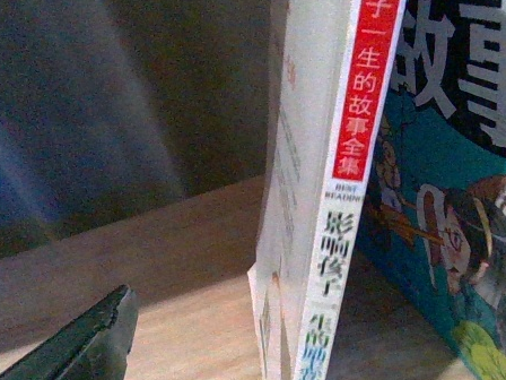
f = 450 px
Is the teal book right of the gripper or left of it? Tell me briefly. With the gripper as reference, the teal book sits to the right.
